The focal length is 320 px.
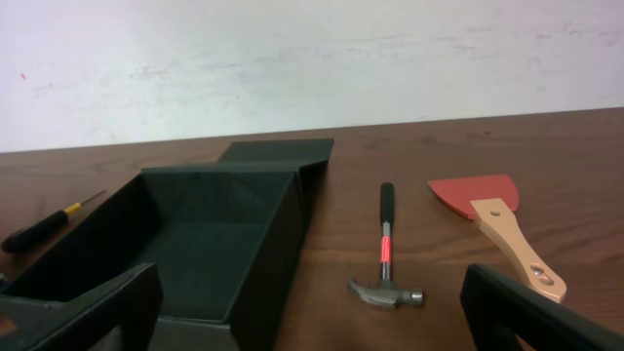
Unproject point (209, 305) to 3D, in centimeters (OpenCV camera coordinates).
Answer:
(-9.3, 12.3, 29.4)

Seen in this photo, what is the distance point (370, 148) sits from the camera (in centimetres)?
52.2

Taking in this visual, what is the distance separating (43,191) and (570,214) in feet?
2.55

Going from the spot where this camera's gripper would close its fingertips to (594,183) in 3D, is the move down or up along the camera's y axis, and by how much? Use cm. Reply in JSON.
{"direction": "up", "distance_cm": 2.3}

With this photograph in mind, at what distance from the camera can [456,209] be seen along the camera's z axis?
350 mm

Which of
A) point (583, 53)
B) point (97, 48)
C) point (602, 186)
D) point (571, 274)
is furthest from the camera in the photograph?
point (97, 48)

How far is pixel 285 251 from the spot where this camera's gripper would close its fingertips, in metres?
0.20

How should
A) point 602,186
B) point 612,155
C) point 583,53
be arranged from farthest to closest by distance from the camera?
1. point 583,53
2. point 612,155
3. point 602,186

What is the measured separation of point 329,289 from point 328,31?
414 millimetres

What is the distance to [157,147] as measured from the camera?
0.65 metres

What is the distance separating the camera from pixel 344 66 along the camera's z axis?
1.810 ft

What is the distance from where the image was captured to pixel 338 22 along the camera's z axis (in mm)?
515

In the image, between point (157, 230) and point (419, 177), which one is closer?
point (157, 230)

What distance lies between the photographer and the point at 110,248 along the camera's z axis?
13.42 inches

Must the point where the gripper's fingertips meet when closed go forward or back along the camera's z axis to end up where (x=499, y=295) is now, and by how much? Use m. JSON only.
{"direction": "back", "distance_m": 0.018}

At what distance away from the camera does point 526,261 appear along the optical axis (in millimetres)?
270

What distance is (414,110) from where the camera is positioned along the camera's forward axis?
57.9 cm

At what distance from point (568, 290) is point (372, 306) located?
16.3 centimetres

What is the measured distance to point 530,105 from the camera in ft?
1.80

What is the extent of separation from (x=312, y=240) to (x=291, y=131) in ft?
1.05

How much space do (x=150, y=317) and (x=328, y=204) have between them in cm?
32.7

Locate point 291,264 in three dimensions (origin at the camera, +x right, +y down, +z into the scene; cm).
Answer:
(-1.8, 8.8, 30.7)

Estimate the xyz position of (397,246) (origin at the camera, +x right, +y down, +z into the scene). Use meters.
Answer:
(0.092, 0.075, 0.330)

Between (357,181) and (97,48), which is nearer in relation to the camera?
(357,181)

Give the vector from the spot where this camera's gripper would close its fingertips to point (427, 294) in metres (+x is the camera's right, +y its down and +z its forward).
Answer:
(0.104, 0.071, 0.181)

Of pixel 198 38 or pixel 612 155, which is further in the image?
pixel 198 38

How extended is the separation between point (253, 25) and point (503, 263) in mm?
496
